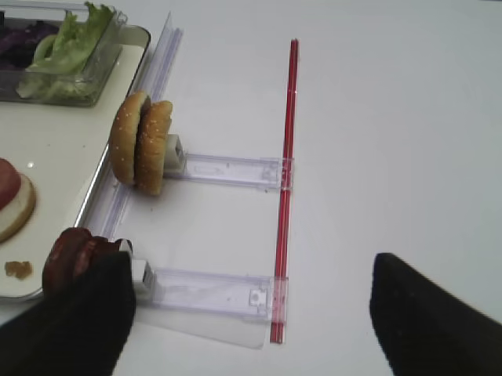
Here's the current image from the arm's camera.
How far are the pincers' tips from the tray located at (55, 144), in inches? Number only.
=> 15
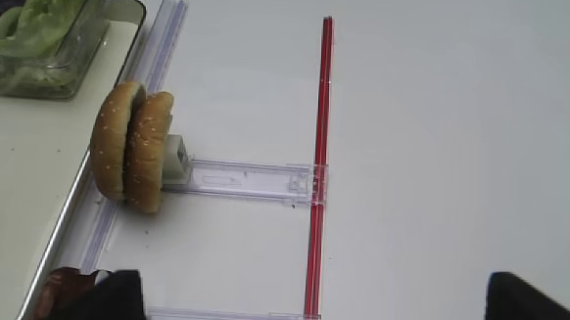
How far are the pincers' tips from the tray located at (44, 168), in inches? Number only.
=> 14
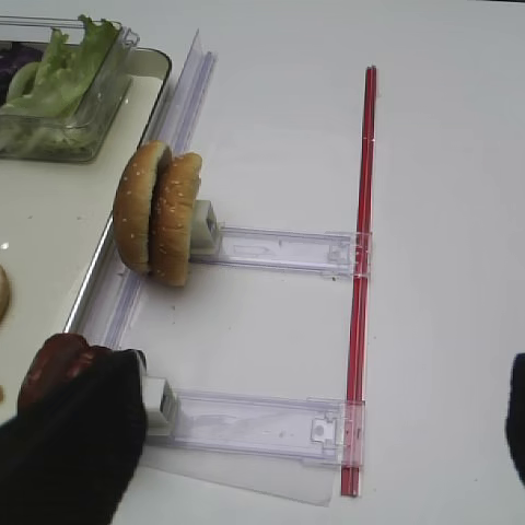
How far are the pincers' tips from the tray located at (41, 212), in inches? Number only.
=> 15
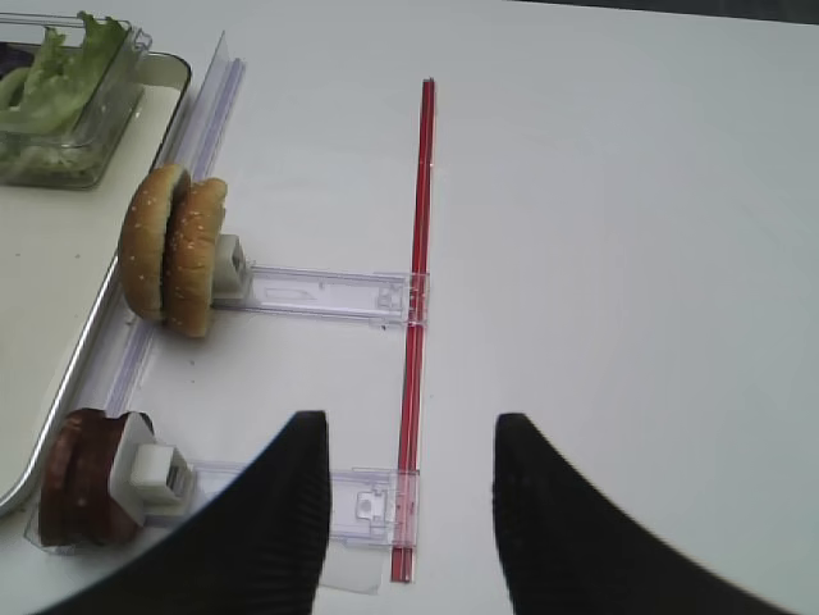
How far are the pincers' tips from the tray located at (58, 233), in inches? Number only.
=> 15
